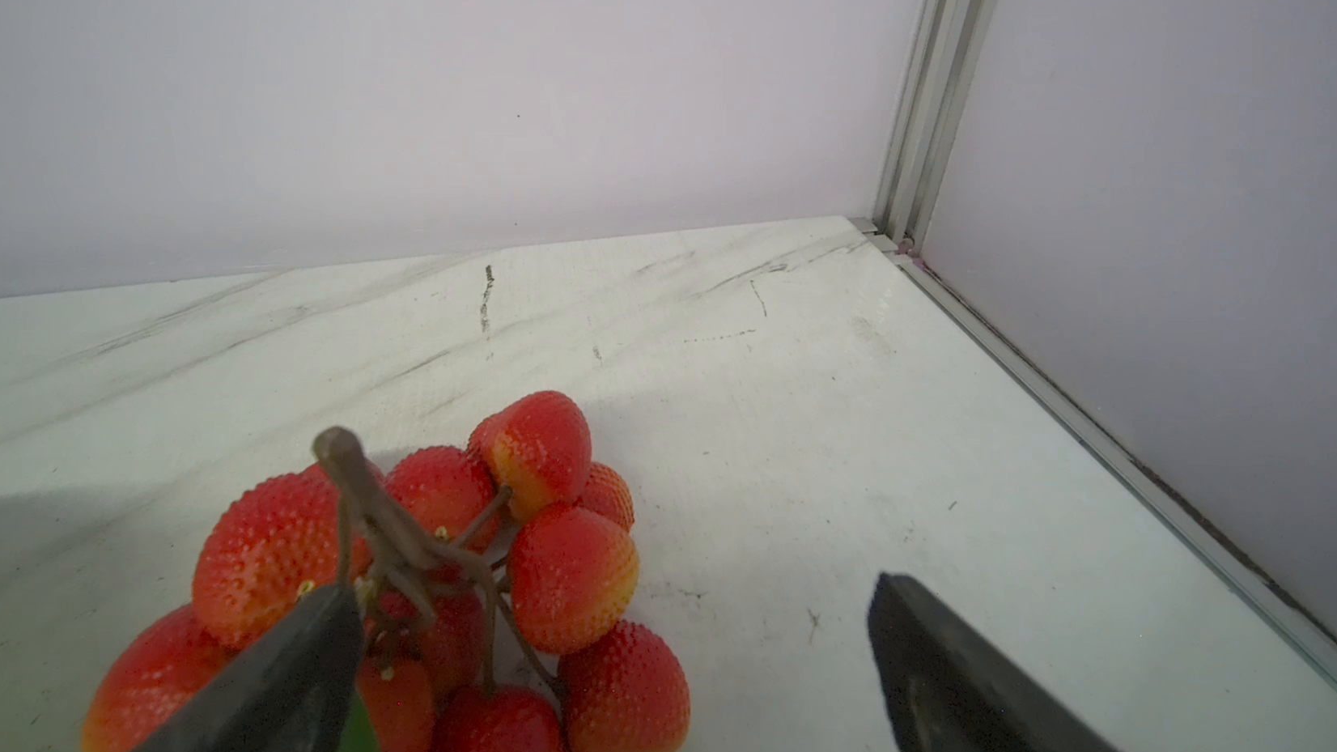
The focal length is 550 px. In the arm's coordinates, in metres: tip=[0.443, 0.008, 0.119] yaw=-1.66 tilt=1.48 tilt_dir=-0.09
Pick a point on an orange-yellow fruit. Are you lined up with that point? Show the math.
Orange-yellow fruit: at (626, 710)
Going straight down, the gripper lands: below the picture
Gap right in the picture ≈ 0.004 m
Gap up in the picture ≈ 0.016 m
Picture right, in the arm's axes = (cos(yaw), sin(yaw)) = (cos(-1.66), sin(-1.66)) = (-0.089, -0.996)
Picture up, in the arm's axes = (-sin(yaw), cos(yaw)) = (0.996, -0.089)
Move = gap right × picture right + gap up × picture up = 0.004 × (-0.089, -0.996) + 0.016 × (0.996, -0.089) = (0.016, -0.005) m
Target = tip + move = (0.443, 0.008) + (0.016, -0.005) = (0.459, 0.003) m
Length of the move = √(0.016² + (-0.005)²) = 0.017 m
Lined up (within 0.02 m)? 0.017 < 0.02, so yes
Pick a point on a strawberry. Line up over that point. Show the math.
Strawberry: at (172, 660)
Going straight down, the gripper lands: below the picture
Gap right in the picture ≈ -0.103 m
Gap up in the picture ≈ 0.014 m
Picture right, in the arm's axes = (cos(yaw), sin(yaw)) = (cos(-1.66), sin(-1.66)) = (-0.089, -0.996)
Picture up, in the arm's axes = (-sin(yaw), cos(yaw)) = (0.996, -0.089)
Move = gap right × picture right + gap up × picture up = -0.103 × (-0.089, -0.996) + 0.014 × (0.996, -0.089) = (0.023, 0.101) m
Target = tip + move = (0.443, 0.008) + (0.023, 0.101) = (0.466, 0.109) m
Length of the move = √(0.023² + 0.101²) = 0.104 m
Already lined up (within 0.02 m)? 0.104 ≥ 0.02, so no
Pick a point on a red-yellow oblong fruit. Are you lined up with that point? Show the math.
Red-yellow oblong fruit: at (604, 477)
Going straight down, the gripper lands: below the picture
Gap right in the picture ≈ -0.002 m
Gap up in the picture ≈ 0.085 m
Picture right, in the arm's axes = (cos(yaw), sin(yaw)) = (cos(-1.66), sin(-1.66)) = (-0.089, -0.996)
Picture up, in the arm's axes = (-sin(yaw), cos(yaw)) = (0.996, -0.089)
Move = gap right × picture right + gap up × picture up = -0.002 × (-0.089, -0.996) + 0.085 × (0.996, -0.089) = (0.085, -0.006) m
Target = tip + move = (0.443, 0.008) + (0.085, -0.006) = (0.528, 0.002) m
Length of the move = √(0.085² + (-0.006)²) = 0.085 m
Lined up (within 0.02 m)? 0.085 ≥ 0.02, so no
